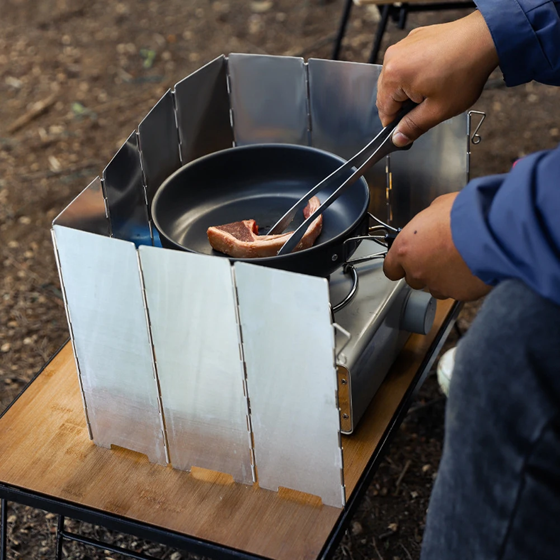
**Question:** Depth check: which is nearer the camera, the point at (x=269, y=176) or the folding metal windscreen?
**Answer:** The folding metal windscreen is closer.

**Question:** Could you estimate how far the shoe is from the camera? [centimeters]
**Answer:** I'd estimate 158cm.

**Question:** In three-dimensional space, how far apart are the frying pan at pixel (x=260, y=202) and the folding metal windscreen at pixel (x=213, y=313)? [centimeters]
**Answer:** The distance is about 32cm.

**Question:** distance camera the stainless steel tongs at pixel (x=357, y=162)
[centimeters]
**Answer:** The stainless steel tongs at pixel (x=357, y=162) sits about 125cm away.

